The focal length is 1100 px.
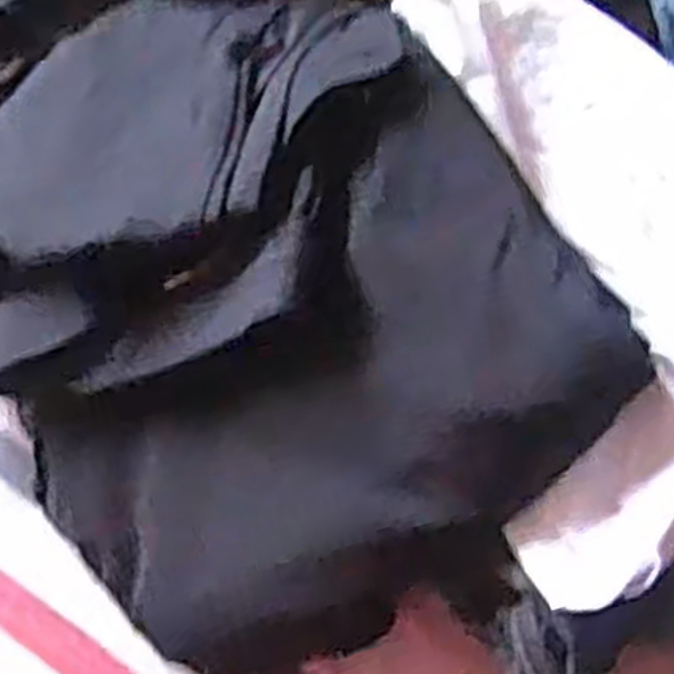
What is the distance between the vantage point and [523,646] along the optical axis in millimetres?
456

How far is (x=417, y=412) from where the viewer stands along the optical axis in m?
0.471

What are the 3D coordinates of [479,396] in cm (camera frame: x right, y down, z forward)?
(5.9, 2.5, 45.3)

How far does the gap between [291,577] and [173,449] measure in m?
0.081

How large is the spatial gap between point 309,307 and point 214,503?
4.03 inches

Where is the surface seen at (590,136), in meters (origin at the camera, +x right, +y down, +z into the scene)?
(0.118, -0.093, 0.499)

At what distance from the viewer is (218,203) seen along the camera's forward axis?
493mm

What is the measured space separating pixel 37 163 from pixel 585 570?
12.48 inches

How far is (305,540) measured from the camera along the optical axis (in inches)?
19.67

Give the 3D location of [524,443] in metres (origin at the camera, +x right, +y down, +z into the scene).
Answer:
(0.078, 0.044, 0.453)

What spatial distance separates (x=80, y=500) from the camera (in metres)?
0.536

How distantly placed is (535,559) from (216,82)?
0.867ft

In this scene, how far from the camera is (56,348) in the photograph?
532 millimetres

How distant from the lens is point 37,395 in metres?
0.539

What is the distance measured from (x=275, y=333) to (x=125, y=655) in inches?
6.83

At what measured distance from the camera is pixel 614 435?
17.81 inches

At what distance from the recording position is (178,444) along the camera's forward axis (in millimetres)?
519

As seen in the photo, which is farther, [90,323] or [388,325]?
[90,323]

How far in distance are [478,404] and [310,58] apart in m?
0.184
